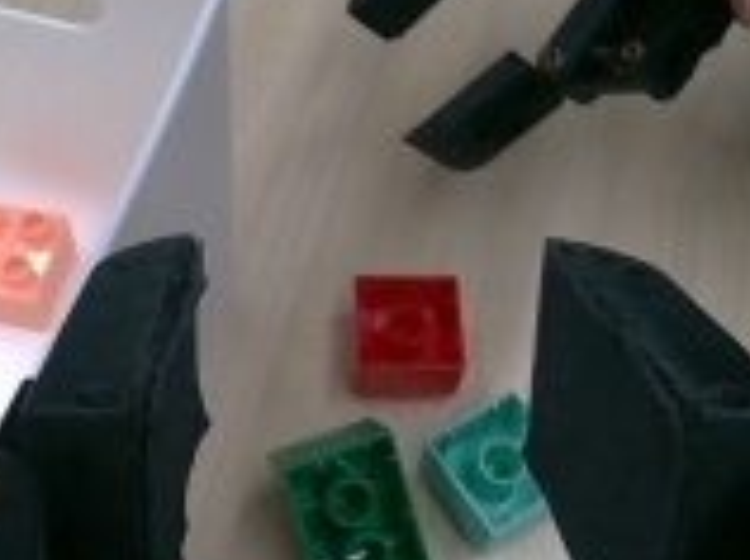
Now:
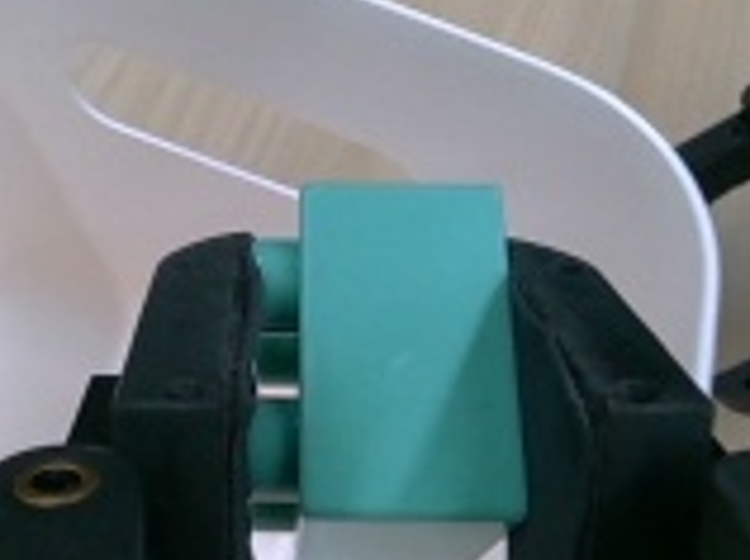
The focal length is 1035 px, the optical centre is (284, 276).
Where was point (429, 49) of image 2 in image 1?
out of view
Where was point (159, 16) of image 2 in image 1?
out of view
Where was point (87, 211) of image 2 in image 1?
out of view
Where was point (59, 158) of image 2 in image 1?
out of view
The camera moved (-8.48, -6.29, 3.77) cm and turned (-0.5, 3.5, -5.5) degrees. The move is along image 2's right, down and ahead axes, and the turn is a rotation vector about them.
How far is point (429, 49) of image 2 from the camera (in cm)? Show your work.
In image 1: out of view, so can't triangulate
Estimated depth ≈ 18.8 cm
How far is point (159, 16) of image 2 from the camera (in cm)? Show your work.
In image 1: out of view, so can't triangulate
Estimated depth ≈ 20.7 cm
